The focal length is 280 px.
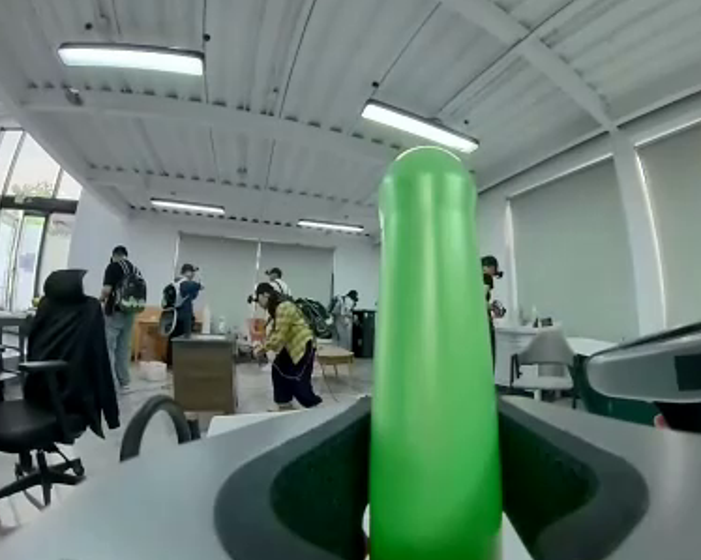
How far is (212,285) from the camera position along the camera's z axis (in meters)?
4.722

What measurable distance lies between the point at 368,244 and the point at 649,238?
14.007 feet

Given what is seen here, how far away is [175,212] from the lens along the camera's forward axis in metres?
4.596

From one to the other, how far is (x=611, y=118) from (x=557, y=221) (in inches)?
50.51

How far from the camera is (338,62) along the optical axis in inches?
74.93

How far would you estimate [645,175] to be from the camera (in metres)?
1.601

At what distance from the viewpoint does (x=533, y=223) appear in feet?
9.572

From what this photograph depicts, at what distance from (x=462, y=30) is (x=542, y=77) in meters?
0.851

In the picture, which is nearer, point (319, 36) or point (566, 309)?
point (319, 36)

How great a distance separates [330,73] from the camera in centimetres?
203.0

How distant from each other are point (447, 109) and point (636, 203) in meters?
2.016

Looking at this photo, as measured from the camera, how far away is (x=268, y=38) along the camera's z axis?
1.698m

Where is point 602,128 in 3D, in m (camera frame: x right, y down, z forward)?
(2.323, -1.474, 1.771)

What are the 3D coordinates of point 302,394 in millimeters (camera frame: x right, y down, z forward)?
(-459, 1038, 2558)

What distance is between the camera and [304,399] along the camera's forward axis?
8.408 feet

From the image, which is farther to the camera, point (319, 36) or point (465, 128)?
point (465, 128)

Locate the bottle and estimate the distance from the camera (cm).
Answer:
[435, 407], 7.2 cm
